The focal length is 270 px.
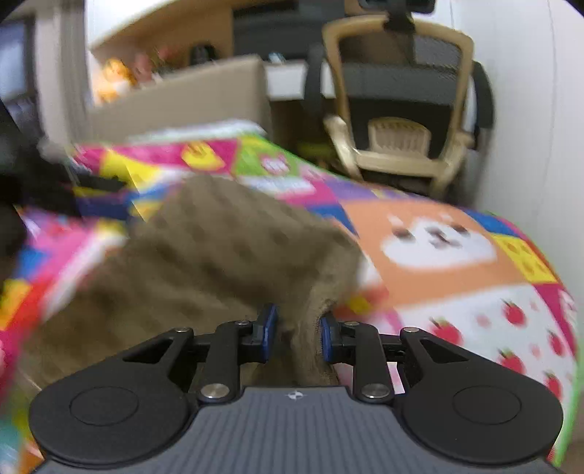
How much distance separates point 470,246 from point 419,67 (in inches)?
26.17

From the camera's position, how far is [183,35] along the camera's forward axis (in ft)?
4.537

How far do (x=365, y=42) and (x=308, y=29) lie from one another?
0.885m

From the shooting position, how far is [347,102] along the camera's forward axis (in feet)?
2.618

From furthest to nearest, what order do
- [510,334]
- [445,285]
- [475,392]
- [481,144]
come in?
[481,144] → [445,285] → [510,334] → [475,392]

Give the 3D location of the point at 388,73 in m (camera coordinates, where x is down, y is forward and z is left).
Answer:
(-0.531, 0.677, -0.283)

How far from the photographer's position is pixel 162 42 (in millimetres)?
1424

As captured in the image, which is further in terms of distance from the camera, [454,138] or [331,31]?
[454,138]

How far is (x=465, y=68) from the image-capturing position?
0.555m

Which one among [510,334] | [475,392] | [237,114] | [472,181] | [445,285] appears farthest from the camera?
[237,114]

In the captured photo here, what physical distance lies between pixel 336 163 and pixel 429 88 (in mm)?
423

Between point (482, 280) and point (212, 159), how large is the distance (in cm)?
72.2

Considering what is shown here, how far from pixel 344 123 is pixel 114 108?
1.521 metres

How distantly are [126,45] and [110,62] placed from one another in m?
0.210

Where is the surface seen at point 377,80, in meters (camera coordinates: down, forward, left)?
(-0.518, 0.709, -0.254)

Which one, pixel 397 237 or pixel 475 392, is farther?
pixel 397 237

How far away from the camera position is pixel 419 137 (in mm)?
759

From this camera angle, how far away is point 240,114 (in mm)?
1180

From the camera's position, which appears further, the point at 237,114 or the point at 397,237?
the point at 237,114

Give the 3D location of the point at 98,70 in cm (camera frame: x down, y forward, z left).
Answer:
(-132.0, 129.2, 149.2)

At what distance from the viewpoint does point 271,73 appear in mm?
1095

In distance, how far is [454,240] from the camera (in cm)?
27.7

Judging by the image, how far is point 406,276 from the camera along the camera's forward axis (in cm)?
23.3
